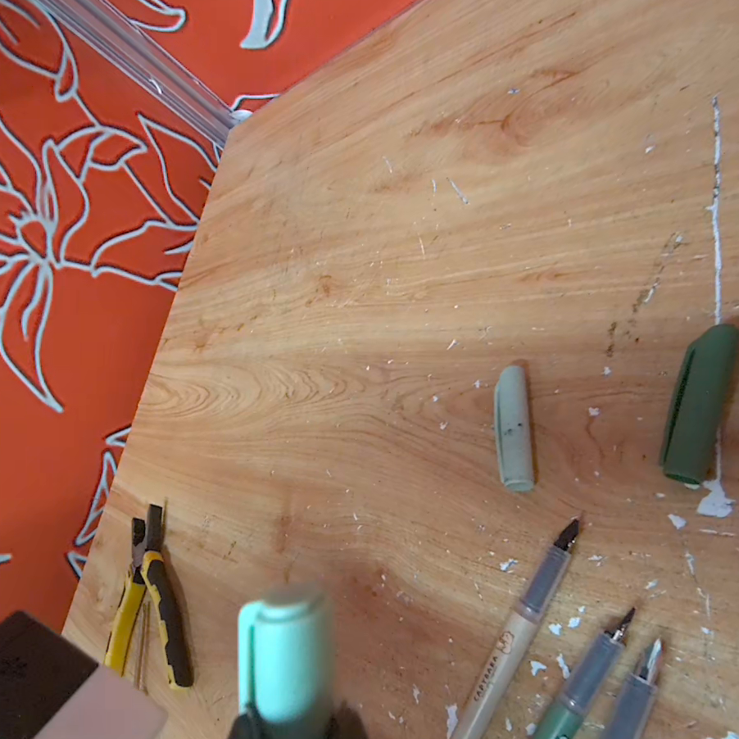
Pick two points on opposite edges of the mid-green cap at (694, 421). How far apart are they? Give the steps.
Actual size ≈ 5.9 cm
Edge pixels: (680, 480), (717, 325)
Size in the image = √((717 - 680)² + (480 - 325)²) = 159 px
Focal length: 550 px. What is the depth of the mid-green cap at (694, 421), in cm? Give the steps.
Distance from the camera = focal length · actual size / size in the image = 550 · 5.9 / 159 = 20.4 cm
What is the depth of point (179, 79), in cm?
68.4
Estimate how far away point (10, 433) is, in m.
0.612
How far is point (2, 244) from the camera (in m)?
0.600
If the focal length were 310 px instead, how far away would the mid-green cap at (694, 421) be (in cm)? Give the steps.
Distance from the camera = focal length · actual size / size in the image = 310 · 5.9 / 159 = 11.5 cm
